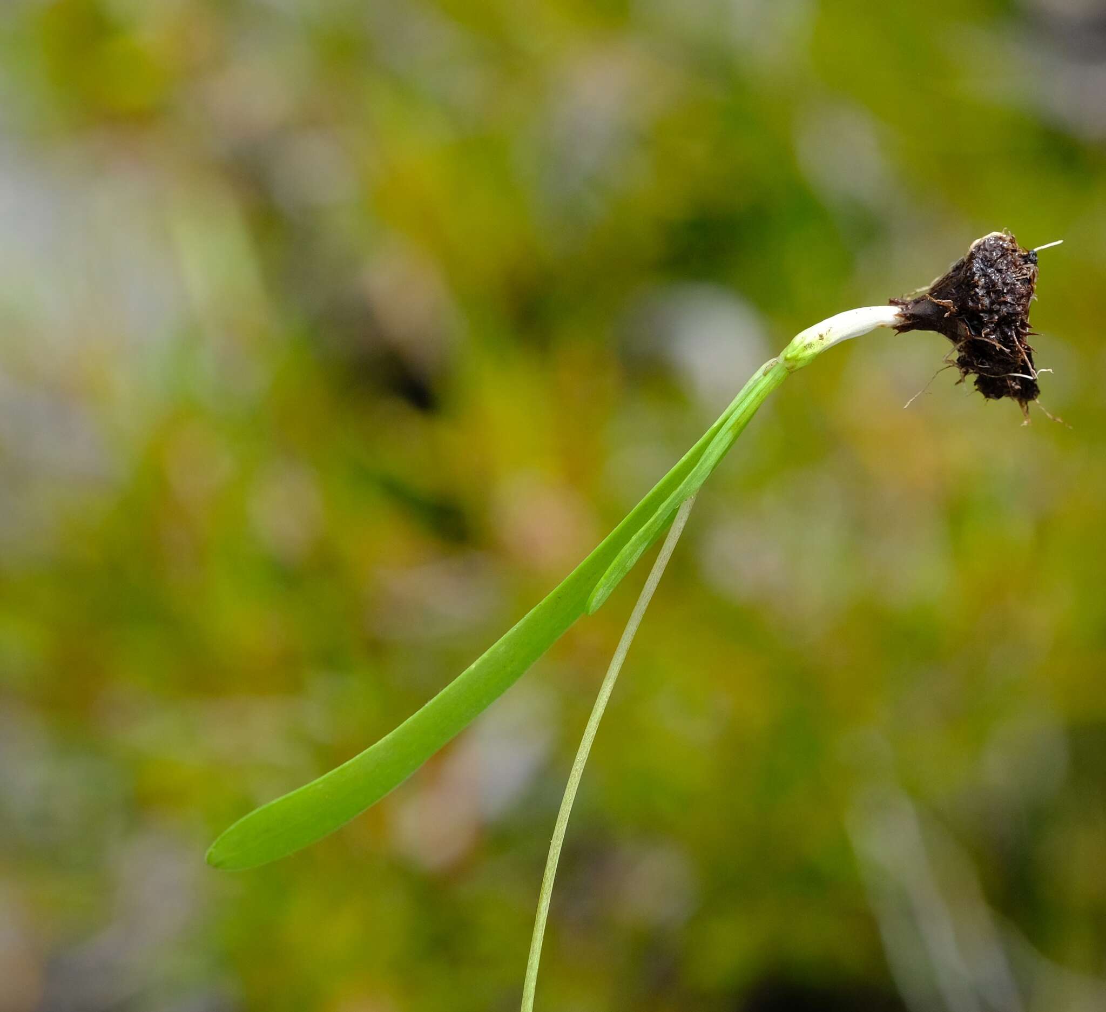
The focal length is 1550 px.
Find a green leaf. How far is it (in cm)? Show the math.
Pixel: (481, 674)
Opposite edges: (229, 868), (782, 377)
Span in the image = √((782 − 229)² + (868 − 377)²) = 740 px
True span ≈ 4.4 cm
Depth = focal length × true span ÷ span in the image = 1550 × 4.4 ÷ 740 = 9.2 cm
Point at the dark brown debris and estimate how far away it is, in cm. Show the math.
Pixel: (984, 316)
Opposite edges: (971, 245), (1000, 398)
Span in the image = √((1000 − 971)² + (398 − 245)²) = 156 px
True span ≈ 1.0 cm
Depth = focal length × true span ÷ span in the image = 1550 × 1.0 ÷ 156 = 9.9 cm
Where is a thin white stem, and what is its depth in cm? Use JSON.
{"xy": [838, 331], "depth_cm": 9.2}
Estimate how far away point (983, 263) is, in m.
0.102
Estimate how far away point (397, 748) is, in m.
0.091
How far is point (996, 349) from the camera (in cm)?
10.3
